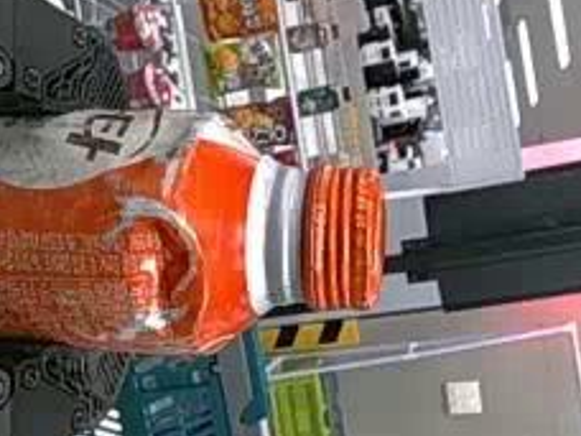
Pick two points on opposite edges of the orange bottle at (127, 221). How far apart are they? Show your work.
True size ~ 5.8 cm
Edges: (127, 113), (127, 350)
Apparent size = 350 - 113 = 237 px
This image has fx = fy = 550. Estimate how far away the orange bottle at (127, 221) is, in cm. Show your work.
Distance = focal length * true size / apparent size = 550 * 5.8 / 237 = 13.5 cm
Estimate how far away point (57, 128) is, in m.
0.135
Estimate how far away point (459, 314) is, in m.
2.161
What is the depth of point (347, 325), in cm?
227.6
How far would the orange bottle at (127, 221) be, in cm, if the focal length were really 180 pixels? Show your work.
Distance = focal length * true size / apparent size = 180 * 5.8 / 237 = 4.4 cm
